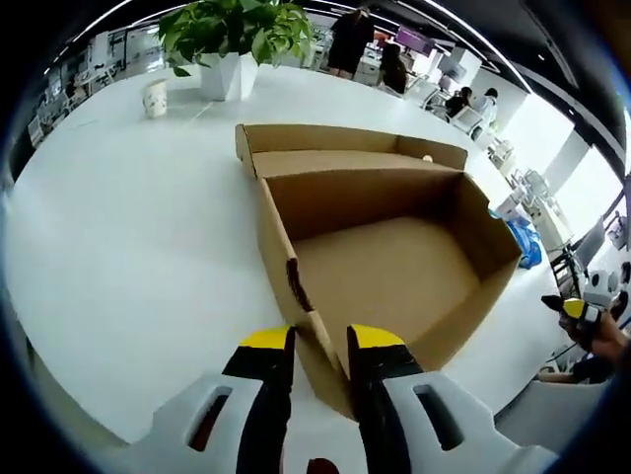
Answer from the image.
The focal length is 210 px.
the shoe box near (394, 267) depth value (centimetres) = 22.6
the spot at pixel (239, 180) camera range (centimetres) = 24.4
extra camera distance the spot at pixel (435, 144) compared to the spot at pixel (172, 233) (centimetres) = 11.1
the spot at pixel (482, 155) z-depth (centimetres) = 76.4
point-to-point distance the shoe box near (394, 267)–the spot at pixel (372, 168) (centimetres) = 11.4
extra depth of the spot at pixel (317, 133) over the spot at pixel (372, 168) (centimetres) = 10.3
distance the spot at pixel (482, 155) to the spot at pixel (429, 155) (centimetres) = 81.7
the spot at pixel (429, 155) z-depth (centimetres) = 30.5
